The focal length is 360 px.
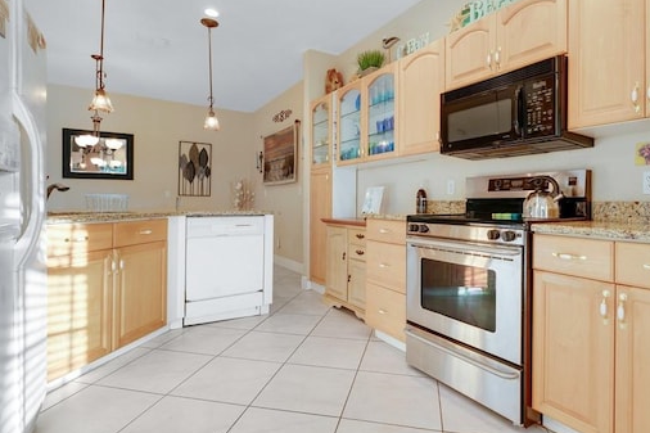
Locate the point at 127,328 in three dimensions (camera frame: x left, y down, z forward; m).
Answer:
(1.27, 0.72, 2.54)

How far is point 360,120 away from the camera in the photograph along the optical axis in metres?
3.41

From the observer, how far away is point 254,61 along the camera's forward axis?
4626 mm

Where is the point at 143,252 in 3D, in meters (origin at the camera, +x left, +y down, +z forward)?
(1.24, 0.24, 2.66)

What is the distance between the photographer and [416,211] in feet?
10.0

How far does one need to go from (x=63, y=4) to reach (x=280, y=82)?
8.69 feet

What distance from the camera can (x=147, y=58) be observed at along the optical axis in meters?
4.63

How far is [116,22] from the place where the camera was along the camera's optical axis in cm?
371

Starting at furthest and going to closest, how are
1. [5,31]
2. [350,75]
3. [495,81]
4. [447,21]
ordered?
[350,75], [447,21], [495,81], [5,31]

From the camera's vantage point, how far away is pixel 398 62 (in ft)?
9.31

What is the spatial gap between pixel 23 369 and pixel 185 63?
165 inches

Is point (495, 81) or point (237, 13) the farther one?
point (237, 13)

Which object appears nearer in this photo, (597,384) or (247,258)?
(597,384)

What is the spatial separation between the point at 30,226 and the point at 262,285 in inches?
80.5

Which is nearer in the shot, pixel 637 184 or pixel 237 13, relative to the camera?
pixel 637 184

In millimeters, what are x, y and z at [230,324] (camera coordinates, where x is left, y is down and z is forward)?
(759, 881, 3124)

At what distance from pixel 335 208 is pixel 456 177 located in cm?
150

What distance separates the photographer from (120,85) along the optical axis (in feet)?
18.8

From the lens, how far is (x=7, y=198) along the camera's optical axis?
4.38 ft

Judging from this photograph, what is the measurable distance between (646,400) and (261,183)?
6.21 m

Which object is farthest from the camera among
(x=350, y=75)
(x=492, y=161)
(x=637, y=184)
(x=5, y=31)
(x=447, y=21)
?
(x=350, y=75)

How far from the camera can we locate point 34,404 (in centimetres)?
164

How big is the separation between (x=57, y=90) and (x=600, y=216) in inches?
277
